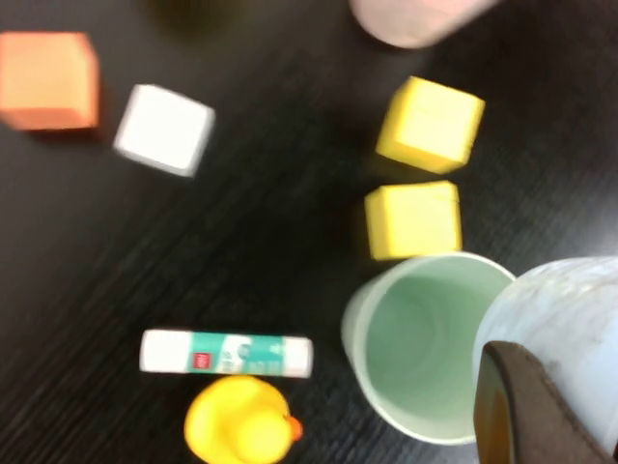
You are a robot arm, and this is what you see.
The vector from the white block seen at [163, 128] to the open green cup seen at [415, 339] has a length of 0.172 meters.
The open green cup seen at [415, 339] is at a depth of 0.318 meters.
Judging by eye, the white block seen at [163, 128] is 0.294 meters from the camera.
Seen from the camera, pixel [350, 178] lies at a depth of 0.329 meters.
Seen from the camera, pixel [603, 72] lies at a depth of 0.359 meters.
